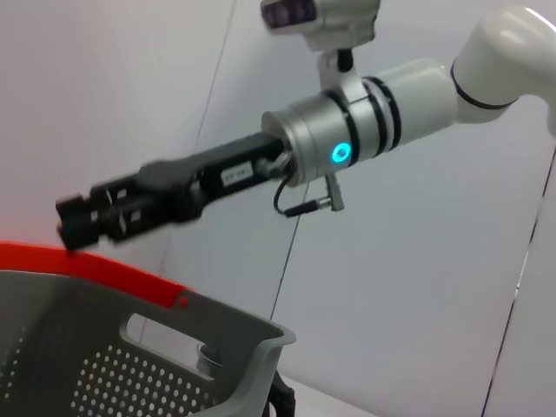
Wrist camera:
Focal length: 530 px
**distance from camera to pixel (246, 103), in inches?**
Estimated at 28.0 inches.

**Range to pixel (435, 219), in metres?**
I'd estimate 0.877 metres.

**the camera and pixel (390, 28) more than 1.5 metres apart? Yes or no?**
No.

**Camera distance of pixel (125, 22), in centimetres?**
I'd estimate 50.7 centimetres.

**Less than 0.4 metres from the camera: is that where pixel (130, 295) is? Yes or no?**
No.

